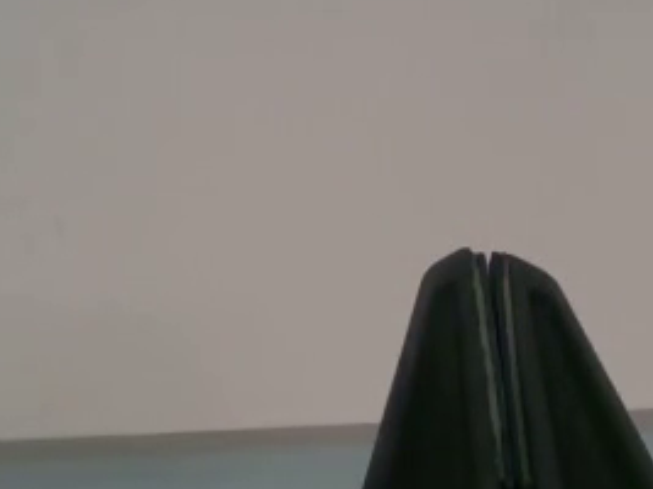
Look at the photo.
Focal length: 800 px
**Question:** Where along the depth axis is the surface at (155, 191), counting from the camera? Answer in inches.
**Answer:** 18.8 in.

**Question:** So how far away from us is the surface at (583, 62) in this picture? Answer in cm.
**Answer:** 53.7 cm.

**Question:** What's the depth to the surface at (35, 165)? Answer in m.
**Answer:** 0.502 m.

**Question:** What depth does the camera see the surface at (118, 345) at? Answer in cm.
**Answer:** 40.4 cm.

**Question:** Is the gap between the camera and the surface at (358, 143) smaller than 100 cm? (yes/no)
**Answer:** Yes.

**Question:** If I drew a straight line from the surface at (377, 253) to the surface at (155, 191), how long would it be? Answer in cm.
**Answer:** 13.8 cm.

